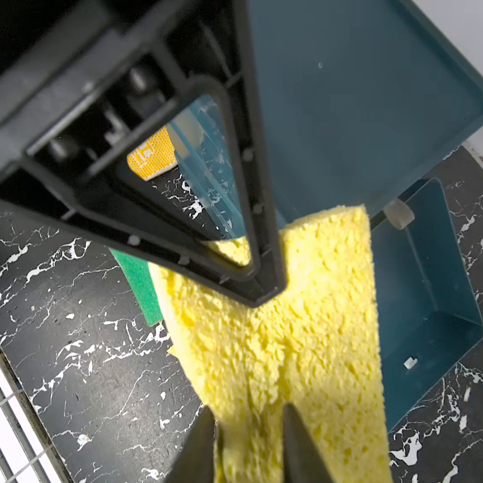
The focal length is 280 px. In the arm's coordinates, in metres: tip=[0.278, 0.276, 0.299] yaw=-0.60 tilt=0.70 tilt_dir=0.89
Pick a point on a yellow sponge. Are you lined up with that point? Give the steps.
Yellow sponge: at (295, 343)
Going straight down, the gripper lands at: (251, 420)
Offset right in the image ≈ 0.016 m
Offset up in the image ≈ 0.023 m
Image right, in the arm's axes = (cos(yaw), sin(yaw)) = (cos(-0.60), sin(-0.60)) = (0.825, -0.565)
Image up, in the arm's axes = (-sin(yaw), cos(yaw)) = (0.565, 0.825)
Move = offset right · image right + offset up · image up = 0.016 · (0.825, -0.565) + 0.023 · (0.565, 0.825) = (0.026, 0.010) m
Goal = tip + move = (0.278, 0.276) + (0.026, 0.010) = (0.304, 0.286) m
Length of the move = √(0.026² + 0.010²) = 0.028 m
Lined up (within 0.02 m)? 0.028 ≥ 0.02, so no
